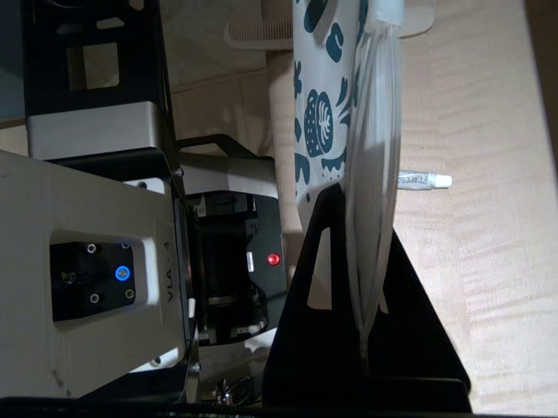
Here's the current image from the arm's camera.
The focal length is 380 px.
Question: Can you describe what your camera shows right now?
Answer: My black gripper is at a white bag with dark teal patterns over a light wooden table with a comb and a small tube on it, and white and black robot parts are visible to the left.

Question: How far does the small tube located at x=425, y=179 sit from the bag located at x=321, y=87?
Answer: 16.7 cm

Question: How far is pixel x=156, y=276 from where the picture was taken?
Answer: 37.1 cm

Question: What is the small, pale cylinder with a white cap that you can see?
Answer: It looks like a small tube with a white cap.

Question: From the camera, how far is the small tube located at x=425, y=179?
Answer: 26.4 cm

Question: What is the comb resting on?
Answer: The comb is resting on the light wooden tabletop.

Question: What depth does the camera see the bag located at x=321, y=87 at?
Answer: 12.6 cm

